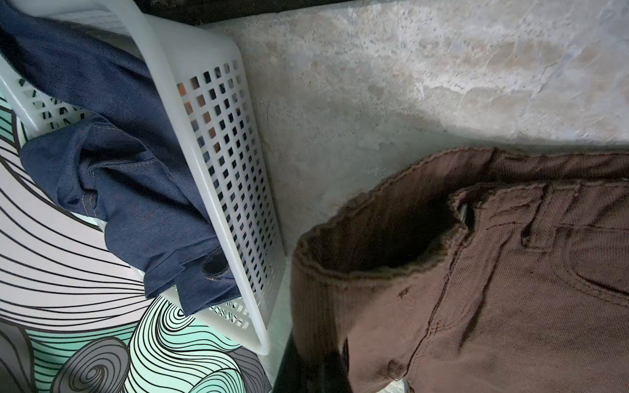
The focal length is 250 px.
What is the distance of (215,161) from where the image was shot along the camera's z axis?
179 mm

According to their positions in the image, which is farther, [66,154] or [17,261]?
[17,261]

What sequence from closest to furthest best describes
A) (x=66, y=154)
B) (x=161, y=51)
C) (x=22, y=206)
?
(x=161, y=51), (x=66, y=154), (x=22, y=206)

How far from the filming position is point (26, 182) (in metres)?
0.265

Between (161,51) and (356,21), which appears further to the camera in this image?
(356,21)

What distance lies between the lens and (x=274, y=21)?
0.189 meters

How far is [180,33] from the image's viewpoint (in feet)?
0.482

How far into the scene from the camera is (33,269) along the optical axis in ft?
0.934

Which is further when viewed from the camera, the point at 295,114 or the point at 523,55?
the point at 295,114

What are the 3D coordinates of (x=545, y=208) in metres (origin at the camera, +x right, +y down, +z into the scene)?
(0.149, 0.007, 0.162)

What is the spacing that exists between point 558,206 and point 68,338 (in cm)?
54.4

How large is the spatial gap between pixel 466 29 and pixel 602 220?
0.452ft

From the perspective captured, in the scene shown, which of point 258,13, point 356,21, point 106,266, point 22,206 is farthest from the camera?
point 106,266

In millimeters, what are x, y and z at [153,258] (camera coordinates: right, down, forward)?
(-223, 80, 338)

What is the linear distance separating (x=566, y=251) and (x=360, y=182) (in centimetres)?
14.9

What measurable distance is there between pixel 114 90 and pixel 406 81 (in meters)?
0.253

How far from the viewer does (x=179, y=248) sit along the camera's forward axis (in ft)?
1.000

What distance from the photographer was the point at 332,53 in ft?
0.598

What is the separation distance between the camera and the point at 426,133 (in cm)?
18.2

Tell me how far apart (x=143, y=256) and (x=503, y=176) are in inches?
15.85

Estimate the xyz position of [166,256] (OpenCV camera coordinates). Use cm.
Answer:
(-19.6, 7.4, 32.4)

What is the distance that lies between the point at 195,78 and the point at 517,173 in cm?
21.5

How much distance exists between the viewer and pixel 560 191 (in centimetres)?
15.5
